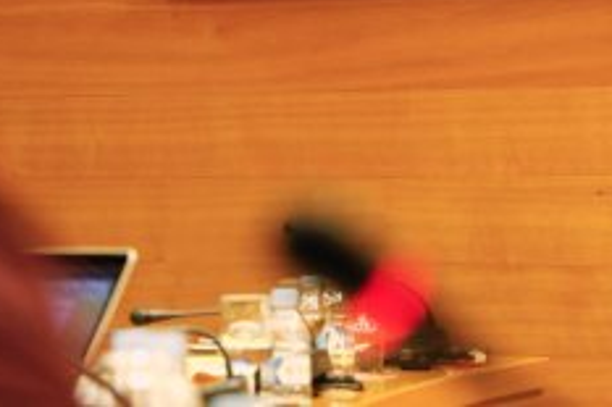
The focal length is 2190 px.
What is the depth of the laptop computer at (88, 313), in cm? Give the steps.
Endpoints: (87, 248), (87, 364)
Actual size ≈ 19.0 cm
Size in pixels = 364 - 248 = 116 px
Distance from the camera = focal length · actual size / size in pixels = 2190 · 19.0 / 116 = 358.7 cm
